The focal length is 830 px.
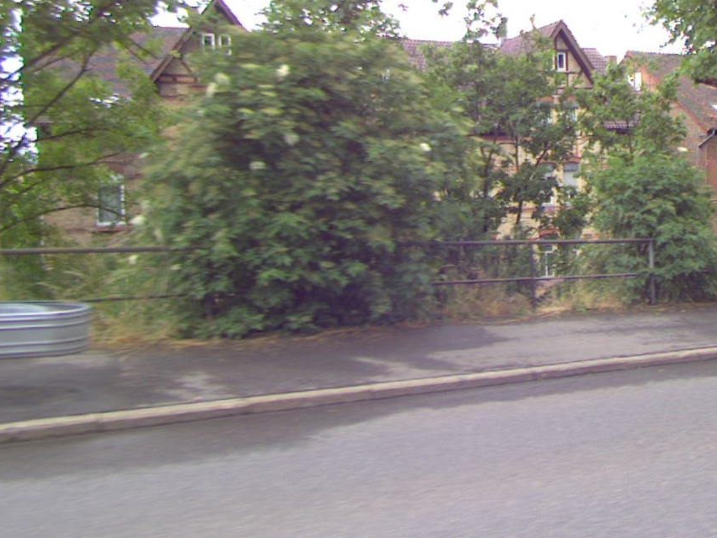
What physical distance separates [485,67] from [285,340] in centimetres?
1636

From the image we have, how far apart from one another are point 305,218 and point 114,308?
79.5 inches

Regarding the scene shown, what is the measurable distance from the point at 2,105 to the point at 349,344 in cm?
1320

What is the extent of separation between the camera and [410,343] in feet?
27.0

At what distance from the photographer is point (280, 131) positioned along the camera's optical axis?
864 centimetres

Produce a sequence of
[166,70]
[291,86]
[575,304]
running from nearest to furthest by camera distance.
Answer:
1. [291,86]
2. [575,304]
3. [166,70]

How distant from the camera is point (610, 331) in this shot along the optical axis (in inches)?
344

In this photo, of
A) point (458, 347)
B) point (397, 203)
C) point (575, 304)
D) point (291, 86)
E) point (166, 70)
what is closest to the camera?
point (458, 347)

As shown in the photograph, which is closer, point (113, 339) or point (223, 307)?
point (113, 339)

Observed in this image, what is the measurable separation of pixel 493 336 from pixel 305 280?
6.81 ft

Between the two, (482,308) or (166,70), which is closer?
(482,308)

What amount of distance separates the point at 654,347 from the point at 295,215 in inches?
153

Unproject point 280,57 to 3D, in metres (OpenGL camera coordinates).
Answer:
(-0.76, 2.03, -8.34)

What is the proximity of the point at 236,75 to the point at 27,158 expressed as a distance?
10487 millimetres

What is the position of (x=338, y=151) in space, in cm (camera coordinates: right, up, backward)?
(-21, 126, -929)

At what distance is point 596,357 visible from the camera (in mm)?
7753

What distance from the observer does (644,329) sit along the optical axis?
350 inches

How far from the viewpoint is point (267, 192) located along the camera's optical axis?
28.5 ft

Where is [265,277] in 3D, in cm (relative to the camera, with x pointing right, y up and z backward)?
(-96, -7, -900)

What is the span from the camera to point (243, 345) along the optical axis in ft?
27.5

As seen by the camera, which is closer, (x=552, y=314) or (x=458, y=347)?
(x=458, y=347)

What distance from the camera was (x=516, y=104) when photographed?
20.5 meters

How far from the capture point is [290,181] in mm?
8686
